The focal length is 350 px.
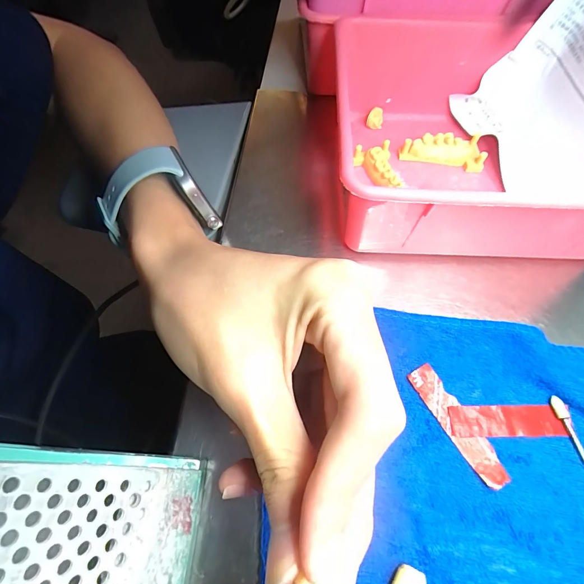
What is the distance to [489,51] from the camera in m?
0.225

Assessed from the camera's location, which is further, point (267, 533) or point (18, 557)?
point (267, 533)

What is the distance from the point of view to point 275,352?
12.3cm

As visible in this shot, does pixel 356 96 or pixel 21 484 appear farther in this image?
pixel 356 96

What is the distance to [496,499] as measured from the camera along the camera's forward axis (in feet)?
0.500

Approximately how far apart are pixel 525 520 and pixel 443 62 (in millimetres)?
266

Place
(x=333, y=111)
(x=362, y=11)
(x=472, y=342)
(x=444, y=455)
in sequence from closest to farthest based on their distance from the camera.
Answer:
(x=444, y=455) → (x=472, y=342) → (x=362, y=11) → (x=333, y=111)

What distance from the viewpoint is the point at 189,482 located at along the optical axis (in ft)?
0.497

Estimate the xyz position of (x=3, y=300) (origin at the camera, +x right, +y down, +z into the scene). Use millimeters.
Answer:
(-215, 6, 259)

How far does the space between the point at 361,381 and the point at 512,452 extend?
11.6cm

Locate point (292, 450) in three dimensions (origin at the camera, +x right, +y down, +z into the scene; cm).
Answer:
(0.0, 5.1, 11.0)

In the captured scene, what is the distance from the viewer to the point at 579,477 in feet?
0.514

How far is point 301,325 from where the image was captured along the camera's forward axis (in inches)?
4.60

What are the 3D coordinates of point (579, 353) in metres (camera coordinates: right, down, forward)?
(0.151, 0.032, 0.182)

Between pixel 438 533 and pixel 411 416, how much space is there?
1.87 inches

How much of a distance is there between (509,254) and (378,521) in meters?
0.161

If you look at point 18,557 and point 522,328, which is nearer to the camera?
point 18,557

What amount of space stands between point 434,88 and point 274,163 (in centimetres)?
15.1

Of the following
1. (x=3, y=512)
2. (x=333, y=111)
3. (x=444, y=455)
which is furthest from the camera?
(x=333, y=111)

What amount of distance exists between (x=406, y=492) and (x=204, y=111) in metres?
0.315

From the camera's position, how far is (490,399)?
0.561ft

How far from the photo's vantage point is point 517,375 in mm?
176

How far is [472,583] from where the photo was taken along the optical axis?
139mm
